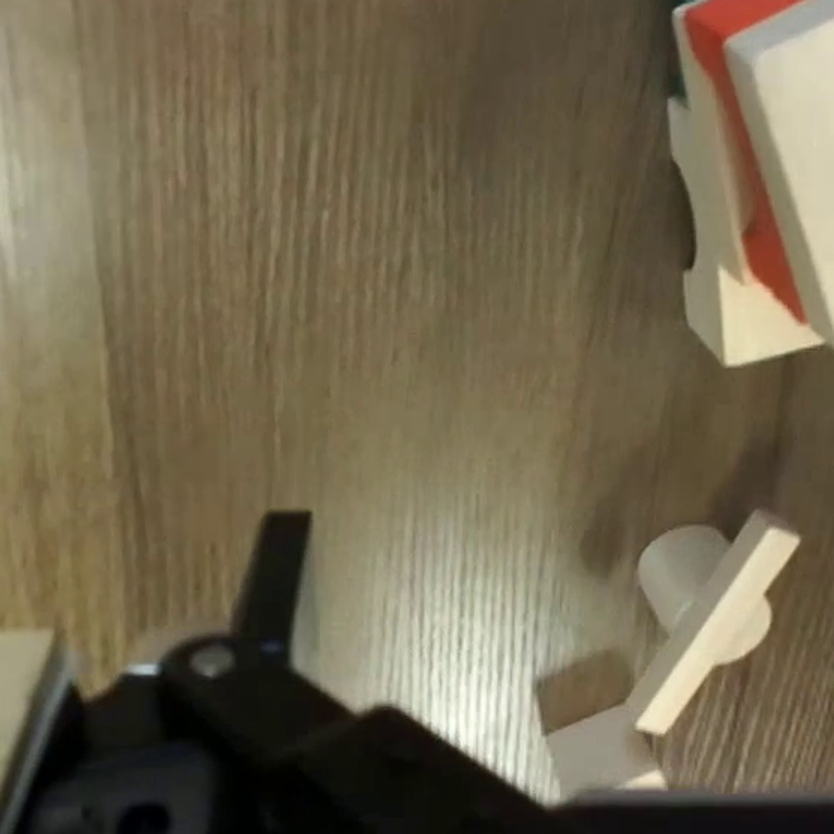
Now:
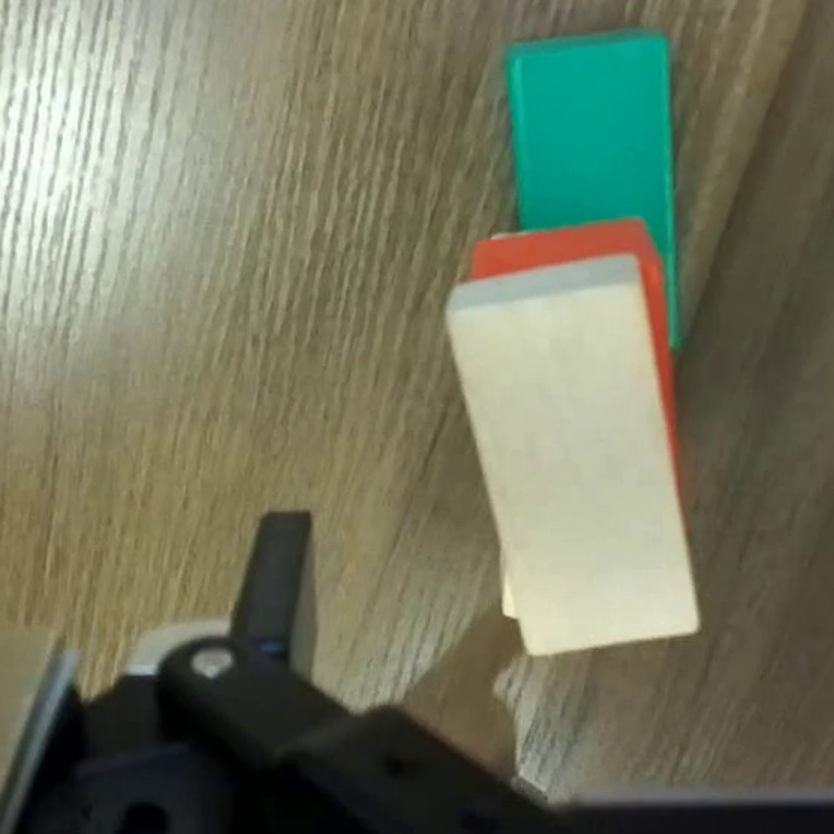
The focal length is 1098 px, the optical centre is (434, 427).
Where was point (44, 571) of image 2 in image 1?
[273, 459]
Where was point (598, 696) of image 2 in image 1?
[785, 432]
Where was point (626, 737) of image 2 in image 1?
[814, 462]
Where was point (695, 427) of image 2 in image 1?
out of view
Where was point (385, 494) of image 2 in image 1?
[572, 298]
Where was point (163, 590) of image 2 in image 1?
[386, 446]
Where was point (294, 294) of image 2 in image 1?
[460, 128]
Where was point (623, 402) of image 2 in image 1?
out of view
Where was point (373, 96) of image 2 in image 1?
out of view
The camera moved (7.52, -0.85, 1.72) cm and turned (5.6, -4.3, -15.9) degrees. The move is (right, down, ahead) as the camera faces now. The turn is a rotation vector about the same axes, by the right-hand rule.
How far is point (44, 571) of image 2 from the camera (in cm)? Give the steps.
In image 1: (273, 459)
Lens distortion: small
Corrected for the turn = (273, 459) rotated by (-5.6, 4.3, 15.9) degrees = (337, 531)
Shift in x = 337 - 44 = 293 px
Pixels from centre = 337 - 434 = -97 px
Depth = (focal length · move right - pixels from centre · move ahead) / shift = (1098 · 7.52 - (-97) · 1.72) / 293 = (8256.96 - (-166.84)) / 293 = 8423.8 / 293 = 28.8 cm
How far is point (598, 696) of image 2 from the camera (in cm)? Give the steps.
In image 1: (785, 432)
Lens distortion: small
Corrected for the turn = (785, 432) rotated by (-5.6, 4.3, 15.9) degrees = (851, 651)
Shift in x = 851 - 598 = 253 px
Pixels from centre = 851 - 434 = 417 px
Depth = (focal length · move right - pixels from centre · move ahead) / shift = (1098 · 7.52 - 417 · 1.72) / 253 = (8256.96 - 717.24) / 253 = 7539.72 / 253 = 29.8 cm
